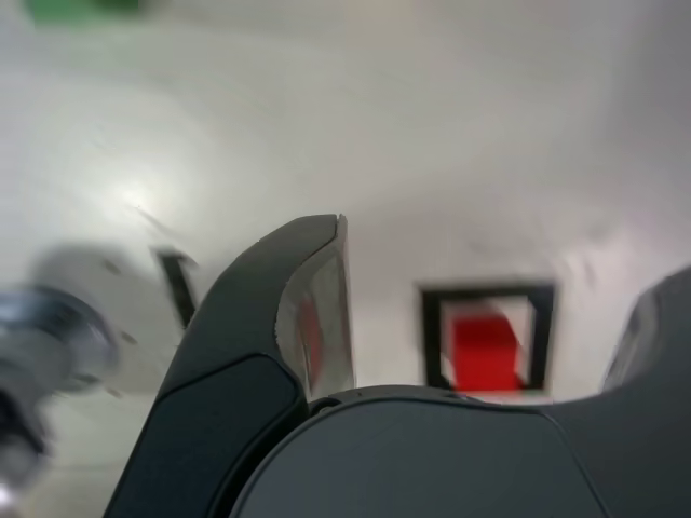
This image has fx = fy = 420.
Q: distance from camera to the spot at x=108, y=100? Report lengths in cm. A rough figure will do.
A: 27 centimeters
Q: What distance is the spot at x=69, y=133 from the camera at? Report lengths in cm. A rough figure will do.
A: 28 centimeters
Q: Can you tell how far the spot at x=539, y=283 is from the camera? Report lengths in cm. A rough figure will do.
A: 29 centimeters
